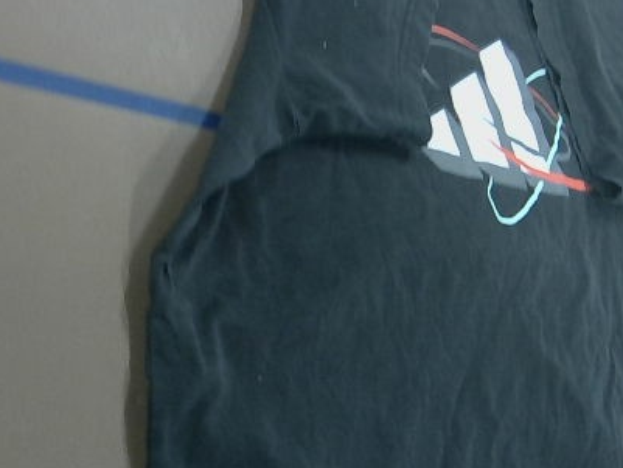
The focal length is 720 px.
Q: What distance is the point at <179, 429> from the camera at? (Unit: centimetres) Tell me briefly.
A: Around 31.1 cm.
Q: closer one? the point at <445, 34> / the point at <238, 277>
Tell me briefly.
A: The closer one is the point at <238, 277>.
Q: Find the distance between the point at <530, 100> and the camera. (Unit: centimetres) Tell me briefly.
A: Roughly 54.7 cm.
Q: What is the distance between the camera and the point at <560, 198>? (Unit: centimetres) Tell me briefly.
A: Estimated at 54.5 cm.
